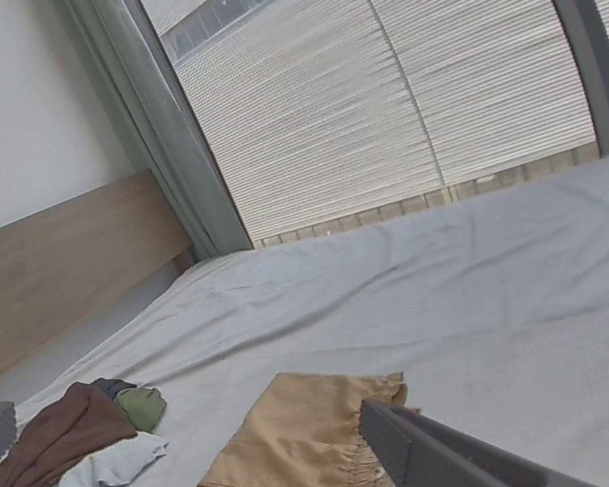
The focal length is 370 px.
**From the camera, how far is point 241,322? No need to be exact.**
36in

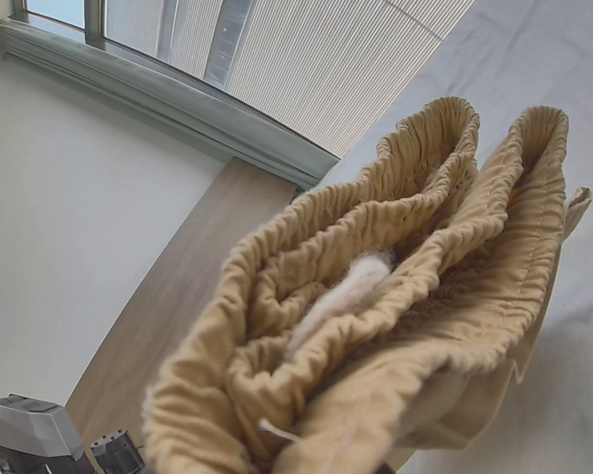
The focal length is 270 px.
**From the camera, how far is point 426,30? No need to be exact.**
31in

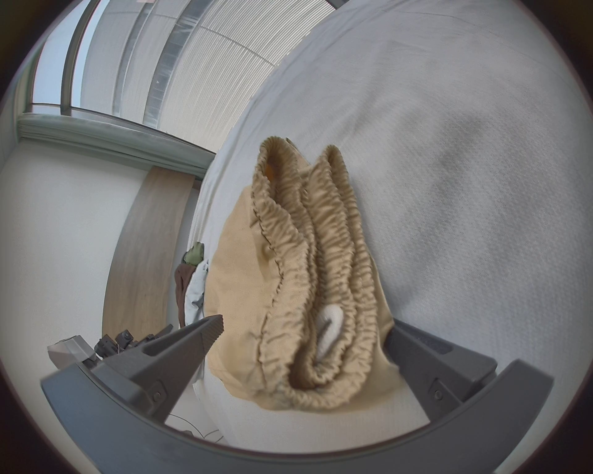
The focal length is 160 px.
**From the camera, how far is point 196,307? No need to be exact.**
15in

